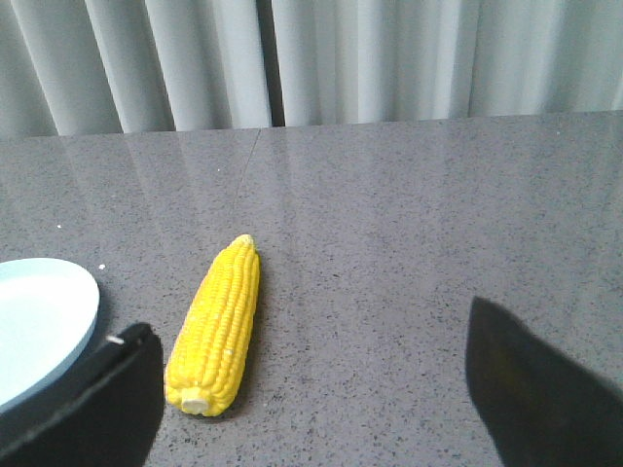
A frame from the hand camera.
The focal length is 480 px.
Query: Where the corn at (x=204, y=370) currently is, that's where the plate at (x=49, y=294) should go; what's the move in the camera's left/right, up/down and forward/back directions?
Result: 169mm right / 29mm down / 131mm back
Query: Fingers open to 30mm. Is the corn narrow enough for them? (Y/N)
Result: N
